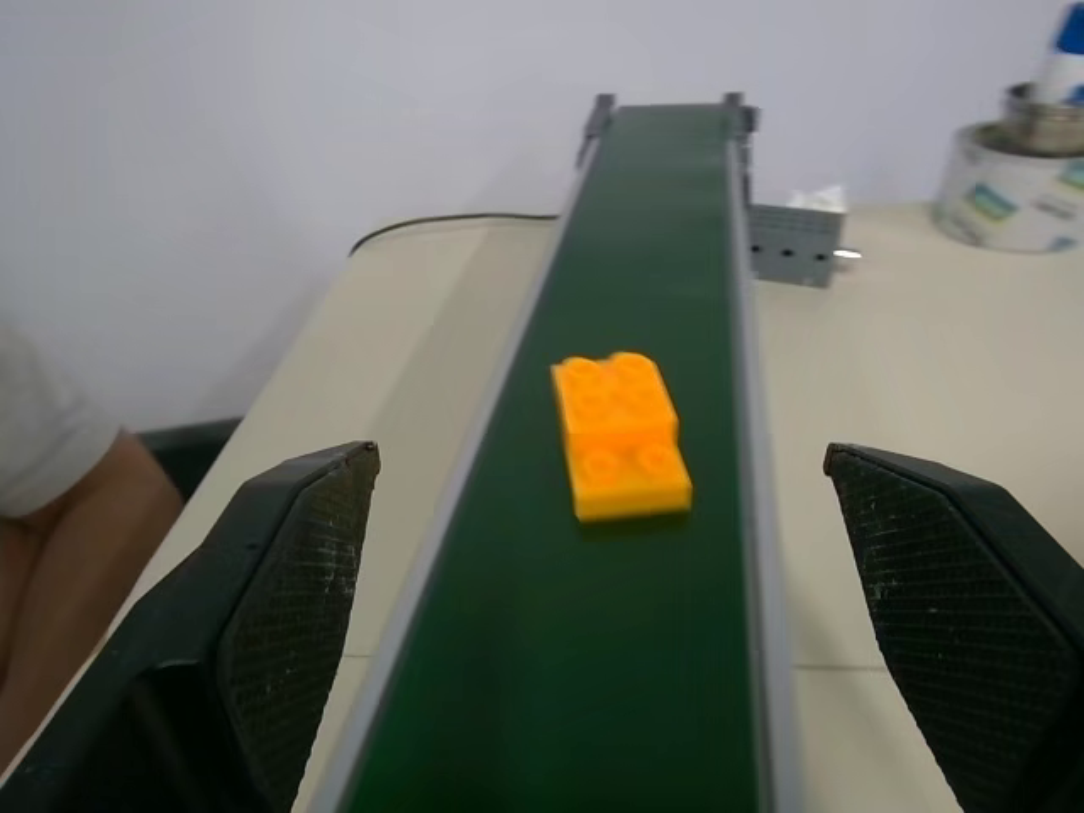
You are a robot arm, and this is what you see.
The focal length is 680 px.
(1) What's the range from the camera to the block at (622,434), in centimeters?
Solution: 18.6 centimeters
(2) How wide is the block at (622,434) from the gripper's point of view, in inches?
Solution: 1.3 inches
